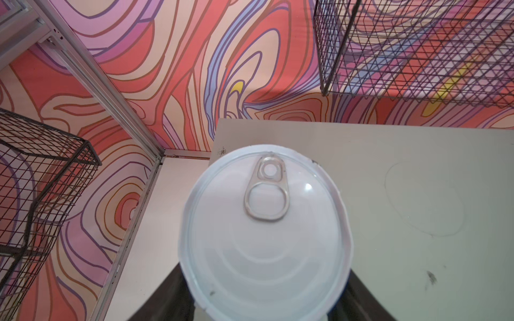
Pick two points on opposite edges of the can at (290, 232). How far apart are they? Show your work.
Physical span ≈ 7.2 cm
Edges: (179, 232), (351, 232)
Span in the image = 351 - 179 = 172 px
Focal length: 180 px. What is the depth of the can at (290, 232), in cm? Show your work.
Depth = focal length * physical span / span in the image = 180 * 7.2 / 172 = 7.5 cm
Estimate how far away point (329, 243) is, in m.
0.075
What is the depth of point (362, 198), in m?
0.148
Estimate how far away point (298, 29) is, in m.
0.308
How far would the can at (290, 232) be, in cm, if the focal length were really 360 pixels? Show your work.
Depth = focal length * physical span / span in the image = 360 * 7.2 / 172 = 15.1 cm
